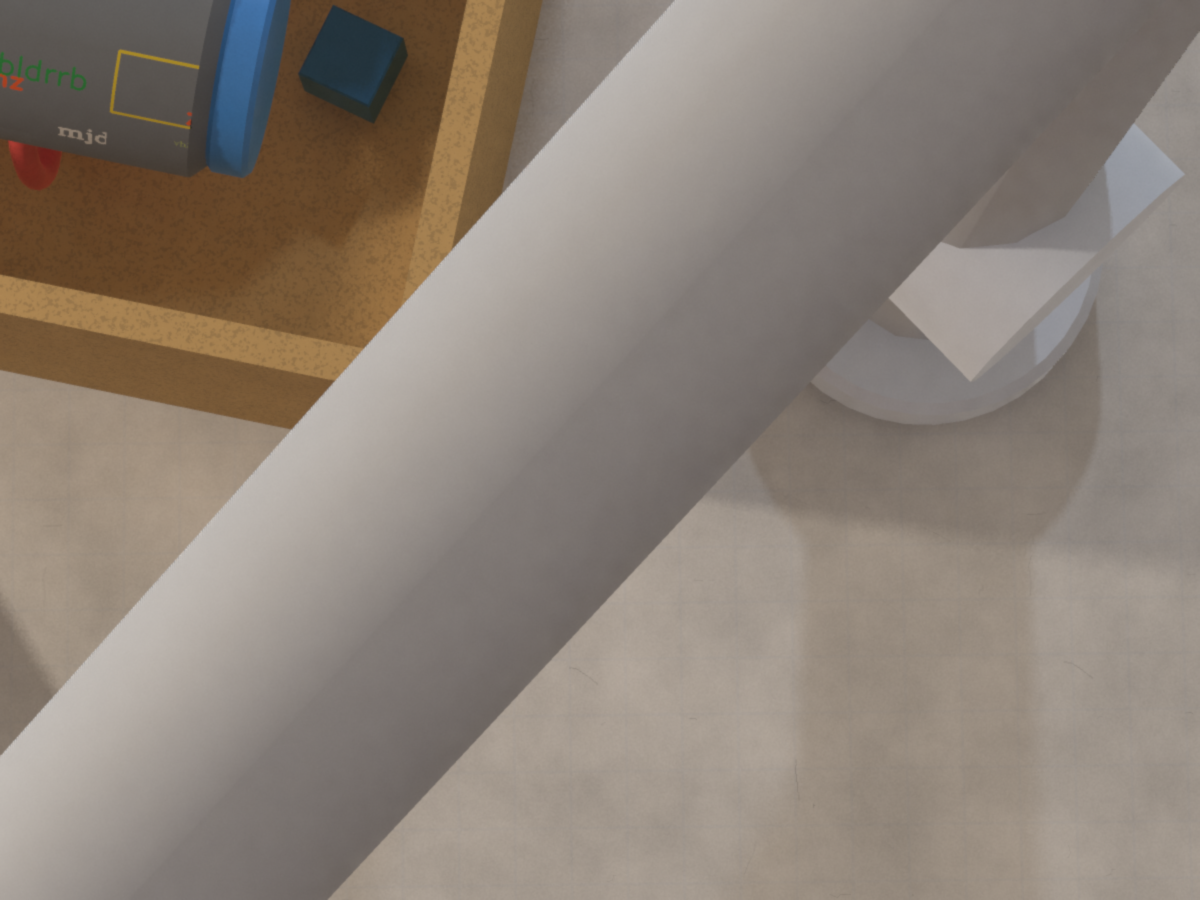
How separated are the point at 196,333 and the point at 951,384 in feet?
0.983

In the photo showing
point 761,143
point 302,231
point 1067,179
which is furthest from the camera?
point 302,231

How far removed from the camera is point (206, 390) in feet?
4.242

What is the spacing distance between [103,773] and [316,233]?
613 millimetres

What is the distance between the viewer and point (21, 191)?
137.1 cm

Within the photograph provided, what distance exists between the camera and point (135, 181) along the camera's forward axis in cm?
137.1

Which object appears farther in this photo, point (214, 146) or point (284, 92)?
point (284, 92)

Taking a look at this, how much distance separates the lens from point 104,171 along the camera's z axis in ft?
4.499

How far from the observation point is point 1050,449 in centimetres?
135.8

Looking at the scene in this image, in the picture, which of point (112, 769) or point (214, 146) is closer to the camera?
point (112, 769)

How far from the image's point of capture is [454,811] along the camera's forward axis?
1342mm

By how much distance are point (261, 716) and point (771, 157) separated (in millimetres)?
164

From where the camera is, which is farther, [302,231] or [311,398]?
[302,231]

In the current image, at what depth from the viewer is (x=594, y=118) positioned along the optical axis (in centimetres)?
75.2

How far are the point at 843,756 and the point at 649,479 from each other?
1.987ft

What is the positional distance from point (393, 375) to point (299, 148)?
62.6 centimetres

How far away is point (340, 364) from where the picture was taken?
46.94 inches

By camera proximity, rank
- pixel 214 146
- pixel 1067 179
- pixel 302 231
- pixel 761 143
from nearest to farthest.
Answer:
pixel 761 143 → pixel 1067 179 → pixel 214 146 → pixel 302 231

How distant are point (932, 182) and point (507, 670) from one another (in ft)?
0.464

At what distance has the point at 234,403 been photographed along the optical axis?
1.315 metres

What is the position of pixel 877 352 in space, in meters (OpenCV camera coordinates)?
(0.104, -0.037, 1.328)

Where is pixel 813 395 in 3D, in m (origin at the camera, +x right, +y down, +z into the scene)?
(0.082, -0.021, 1.362)

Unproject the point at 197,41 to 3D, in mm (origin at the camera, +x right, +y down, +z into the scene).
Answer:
(-134, -136, 1177)
